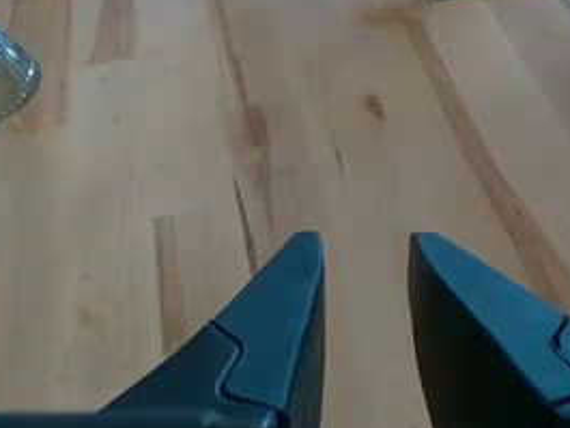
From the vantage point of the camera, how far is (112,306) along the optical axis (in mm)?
334

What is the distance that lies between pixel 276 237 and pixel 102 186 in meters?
0.10

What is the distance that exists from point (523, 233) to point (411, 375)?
0.297ft

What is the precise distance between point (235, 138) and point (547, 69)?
0.602ft

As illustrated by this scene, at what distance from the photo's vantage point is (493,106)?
38.0 cm

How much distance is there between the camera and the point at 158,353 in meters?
0.32

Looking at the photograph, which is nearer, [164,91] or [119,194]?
[119,194]

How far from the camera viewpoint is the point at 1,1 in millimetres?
489

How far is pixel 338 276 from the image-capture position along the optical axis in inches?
12.96

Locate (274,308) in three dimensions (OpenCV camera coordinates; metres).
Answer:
(-0.001, 0.010, 0.079)

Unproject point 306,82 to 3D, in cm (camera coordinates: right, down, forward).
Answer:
(1.3, -7.7, 40.6)

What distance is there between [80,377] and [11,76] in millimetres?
198

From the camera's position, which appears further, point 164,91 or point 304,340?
point 164,91

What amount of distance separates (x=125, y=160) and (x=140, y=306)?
0.09 metres

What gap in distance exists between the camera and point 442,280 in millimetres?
88

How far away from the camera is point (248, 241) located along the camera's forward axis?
0.35 meters

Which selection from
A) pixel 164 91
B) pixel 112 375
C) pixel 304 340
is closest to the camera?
pixel 304 340

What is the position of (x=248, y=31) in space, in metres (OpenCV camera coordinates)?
(-0.023, -0.117, 0.440)

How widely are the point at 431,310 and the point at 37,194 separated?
324mm

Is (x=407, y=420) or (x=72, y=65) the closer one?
(x=407, y=420)

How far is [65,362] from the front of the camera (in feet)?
1.05

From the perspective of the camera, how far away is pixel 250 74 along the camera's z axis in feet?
1.36

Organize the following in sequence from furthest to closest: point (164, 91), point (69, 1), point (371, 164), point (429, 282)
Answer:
point (69, 1), point (164, 91), point (371, 164), point (429, 282)
